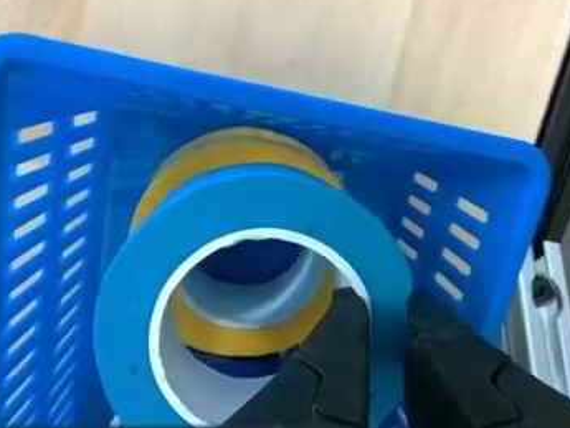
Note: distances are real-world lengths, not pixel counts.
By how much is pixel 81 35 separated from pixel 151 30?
0.019 metres

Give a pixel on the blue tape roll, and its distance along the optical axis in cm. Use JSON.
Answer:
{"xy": [235, 301], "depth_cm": 14.3}

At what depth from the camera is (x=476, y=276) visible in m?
0.127

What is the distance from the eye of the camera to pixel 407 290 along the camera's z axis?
3.84 inches

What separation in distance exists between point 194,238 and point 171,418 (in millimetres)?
35

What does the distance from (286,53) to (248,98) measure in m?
0.061

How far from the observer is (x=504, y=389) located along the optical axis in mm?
63

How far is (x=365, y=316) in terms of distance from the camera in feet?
0.294

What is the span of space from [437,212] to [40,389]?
11.3 cm

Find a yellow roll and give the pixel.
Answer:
(230, 162)

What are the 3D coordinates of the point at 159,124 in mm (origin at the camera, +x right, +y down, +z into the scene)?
(-35, -25, 154)

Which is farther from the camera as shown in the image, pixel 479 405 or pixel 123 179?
pixel 123 179

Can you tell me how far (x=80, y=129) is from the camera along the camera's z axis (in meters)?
0.135

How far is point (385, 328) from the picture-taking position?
0.094 metres

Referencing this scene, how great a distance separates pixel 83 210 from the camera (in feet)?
0.477

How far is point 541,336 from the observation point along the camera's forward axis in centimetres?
17.5

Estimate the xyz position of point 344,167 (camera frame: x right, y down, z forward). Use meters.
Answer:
(0.018, -0.014, 0.163)

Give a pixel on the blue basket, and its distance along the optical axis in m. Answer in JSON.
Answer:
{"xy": [20, 266], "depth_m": 0.119}

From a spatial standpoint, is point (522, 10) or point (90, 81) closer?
point (90, 81)

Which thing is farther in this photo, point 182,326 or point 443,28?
point 443,28
